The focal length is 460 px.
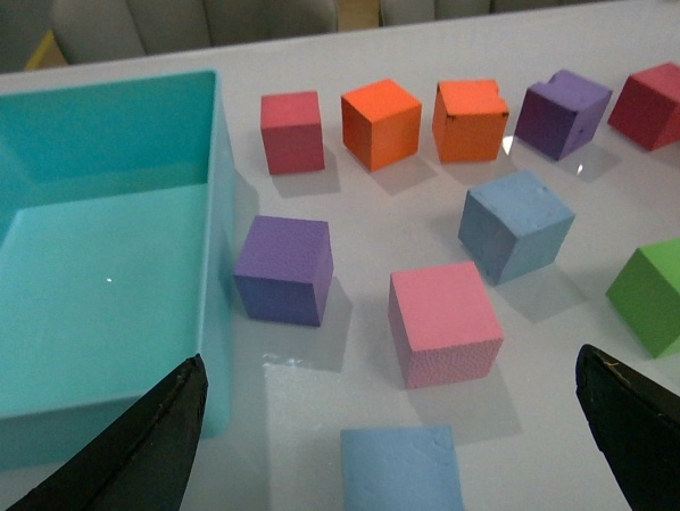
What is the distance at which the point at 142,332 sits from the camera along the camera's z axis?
364 millimetres

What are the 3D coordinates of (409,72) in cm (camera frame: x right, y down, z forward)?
(9.3, -24.4, 60.4)

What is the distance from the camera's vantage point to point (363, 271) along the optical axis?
395 millimetres

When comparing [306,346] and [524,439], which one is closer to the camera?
[524,439]

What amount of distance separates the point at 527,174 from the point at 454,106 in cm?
11.1

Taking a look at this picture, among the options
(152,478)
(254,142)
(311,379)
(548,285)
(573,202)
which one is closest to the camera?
(152,478)

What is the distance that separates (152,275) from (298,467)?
21.1 cm

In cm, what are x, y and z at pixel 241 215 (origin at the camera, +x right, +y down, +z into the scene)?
(-9.7, -3.9, 44.6)

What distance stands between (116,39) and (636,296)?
858 millimetres

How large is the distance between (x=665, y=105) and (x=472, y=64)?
0.245m

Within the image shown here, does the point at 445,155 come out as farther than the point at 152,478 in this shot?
Yes

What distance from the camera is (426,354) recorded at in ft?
0.913

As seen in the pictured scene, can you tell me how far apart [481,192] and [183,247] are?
0.267 metres

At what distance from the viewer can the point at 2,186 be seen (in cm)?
44.1

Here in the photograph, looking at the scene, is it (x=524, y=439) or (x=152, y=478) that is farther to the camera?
(x=524, y=439)

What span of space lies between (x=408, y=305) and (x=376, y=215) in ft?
0.523

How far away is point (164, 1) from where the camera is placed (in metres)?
0.798

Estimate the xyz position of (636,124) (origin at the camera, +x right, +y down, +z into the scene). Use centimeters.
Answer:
(31.2, -13.8, 47.6)

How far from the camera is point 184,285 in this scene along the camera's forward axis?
39.1cm

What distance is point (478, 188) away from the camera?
36.4 cm

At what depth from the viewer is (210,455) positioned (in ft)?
0.993

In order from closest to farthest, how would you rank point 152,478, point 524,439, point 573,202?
point 152,478
point 524,439
point 573,202

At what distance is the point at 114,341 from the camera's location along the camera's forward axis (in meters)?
0.360
